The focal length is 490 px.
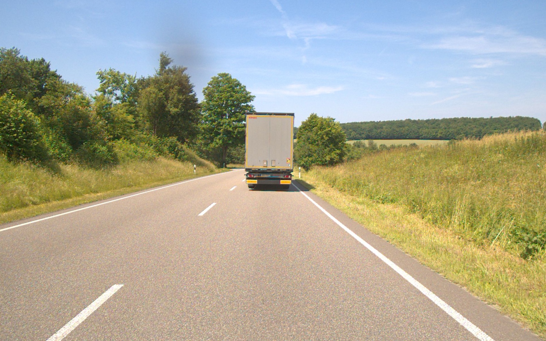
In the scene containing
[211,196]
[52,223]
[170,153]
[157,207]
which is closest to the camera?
[52,223]

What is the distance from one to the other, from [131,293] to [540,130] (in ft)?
68.6

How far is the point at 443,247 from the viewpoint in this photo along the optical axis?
29.2 ft

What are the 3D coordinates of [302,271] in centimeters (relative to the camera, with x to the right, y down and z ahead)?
(42, 135, 691)

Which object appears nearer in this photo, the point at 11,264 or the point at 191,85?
the point at 11,264

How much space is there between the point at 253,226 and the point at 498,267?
5.81 metres

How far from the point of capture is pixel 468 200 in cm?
1137

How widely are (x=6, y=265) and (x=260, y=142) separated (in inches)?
717

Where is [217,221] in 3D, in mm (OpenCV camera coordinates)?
(-1429, 1252, 12679)

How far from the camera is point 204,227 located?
11.4 meters

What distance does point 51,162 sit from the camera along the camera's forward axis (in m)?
26.0

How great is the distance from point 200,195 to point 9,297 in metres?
16.5

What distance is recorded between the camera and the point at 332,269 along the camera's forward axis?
709 centimetres

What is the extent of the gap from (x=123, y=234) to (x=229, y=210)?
5.37 meters

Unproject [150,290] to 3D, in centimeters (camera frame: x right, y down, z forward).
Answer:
(-144, 134, 580)

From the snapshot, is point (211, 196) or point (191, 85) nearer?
point (211, 196)

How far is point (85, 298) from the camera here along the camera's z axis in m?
5.48

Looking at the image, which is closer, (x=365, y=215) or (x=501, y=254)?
(x=501, y=254)

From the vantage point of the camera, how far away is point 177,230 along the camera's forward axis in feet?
35.8

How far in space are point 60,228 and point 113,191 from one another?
11.9 metres

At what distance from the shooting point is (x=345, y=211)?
15.2 m

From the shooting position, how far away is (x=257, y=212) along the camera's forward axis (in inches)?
586

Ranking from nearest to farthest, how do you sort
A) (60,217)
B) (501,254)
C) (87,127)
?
(501,254), (60,217), (87,127)
